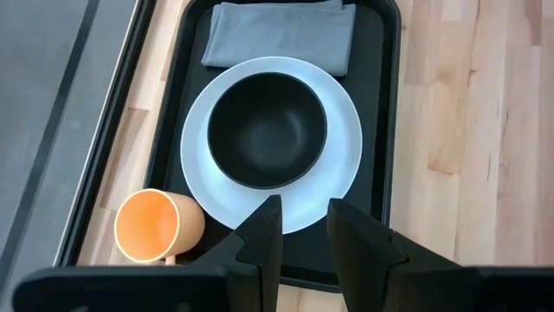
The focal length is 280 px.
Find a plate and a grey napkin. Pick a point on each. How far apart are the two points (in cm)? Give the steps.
Plate: at (229, 200), depth ≈ 41.4 cm
Grey napkin: at (299, 30), depth ≈ 45.2 cm
Gap in the image plane ≈ 28.8 cm
Depth gap = 45.2 - 41.4 = 3.8 cm
Total distance = √(gap in the image plane² + depth gap²) = √(28.8² + 3.8²) = 29.0 cm
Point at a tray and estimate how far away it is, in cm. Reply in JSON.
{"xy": [370, 81], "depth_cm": 42.1}
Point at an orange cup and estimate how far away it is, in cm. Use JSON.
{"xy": [160, 224], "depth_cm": 39.3}
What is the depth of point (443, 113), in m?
0.40
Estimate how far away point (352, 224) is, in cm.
8.1
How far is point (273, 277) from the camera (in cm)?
8.0
